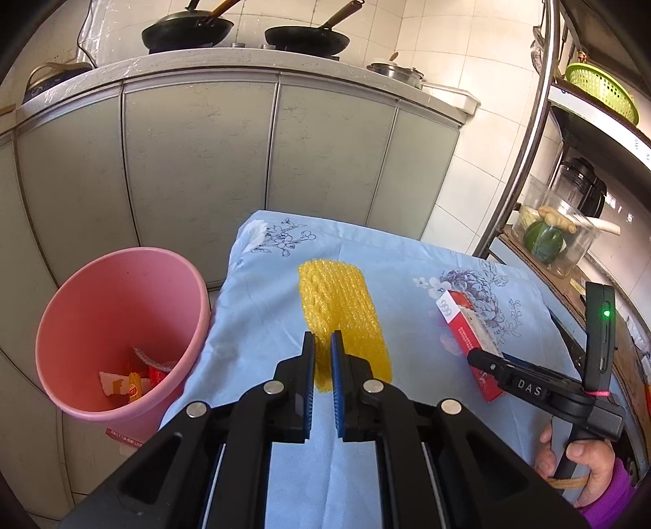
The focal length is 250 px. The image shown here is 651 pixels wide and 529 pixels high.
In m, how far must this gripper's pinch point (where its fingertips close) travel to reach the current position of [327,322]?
0.011

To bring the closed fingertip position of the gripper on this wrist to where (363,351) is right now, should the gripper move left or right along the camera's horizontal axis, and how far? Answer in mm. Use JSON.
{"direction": "right", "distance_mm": 22}

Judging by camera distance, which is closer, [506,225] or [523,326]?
[523,326]

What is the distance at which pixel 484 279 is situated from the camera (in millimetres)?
344

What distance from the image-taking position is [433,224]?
1.080 m

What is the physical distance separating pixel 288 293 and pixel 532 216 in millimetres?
529

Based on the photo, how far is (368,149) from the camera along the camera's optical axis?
2.373 ft

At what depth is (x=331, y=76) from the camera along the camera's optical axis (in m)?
0.507

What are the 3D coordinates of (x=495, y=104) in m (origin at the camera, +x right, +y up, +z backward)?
(0.662, 0.662, -0.622)

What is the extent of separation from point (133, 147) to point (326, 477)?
0.703 m

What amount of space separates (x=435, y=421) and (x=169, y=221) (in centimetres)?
73.0

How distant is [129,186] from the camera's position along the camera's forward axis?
0.469 meters

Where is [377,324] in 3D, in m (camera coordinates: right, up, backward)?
(0.033, -0.029, -0.149)

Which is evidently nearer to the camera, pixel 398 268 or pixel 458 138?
pixel 398 268

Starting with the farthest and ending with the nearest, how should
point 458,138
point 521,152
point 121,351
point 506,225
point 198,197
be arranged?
1. point 458,138
2. point 198,197
3. point 506,225
4. point 521,152
5. point 121,351

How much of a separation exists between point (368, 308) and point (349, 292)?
0.015 meters

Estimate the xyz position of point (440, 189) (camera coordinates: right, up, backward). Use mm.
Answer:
(527, 393, -997)

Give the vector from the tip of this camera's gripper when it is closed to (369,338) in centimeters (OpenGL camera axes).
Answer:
(2.6, -0.1, -0.9)

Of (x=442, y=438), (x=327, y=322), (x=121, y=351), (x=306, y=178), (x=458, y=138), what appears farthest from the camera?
(x=458, y=138)

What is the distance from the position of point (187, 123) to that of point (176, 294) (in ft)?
1.457

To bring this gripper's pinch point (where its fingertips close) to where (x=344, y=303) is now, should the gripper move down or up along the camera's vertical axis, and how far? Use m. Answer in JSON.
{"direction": "up", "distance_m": 0.019}

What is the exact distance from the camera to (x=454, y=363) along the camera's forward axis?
0.230 metres

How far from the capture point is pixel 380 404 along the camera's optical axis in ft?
0.221

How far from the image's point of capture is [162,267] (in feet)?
0.878

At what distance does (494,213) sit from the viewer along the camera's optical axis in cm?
45.4

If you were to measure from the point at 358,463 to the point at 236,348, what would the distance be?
0.447 feet

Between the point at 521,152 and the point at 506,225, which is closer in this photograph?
the point at 521,152
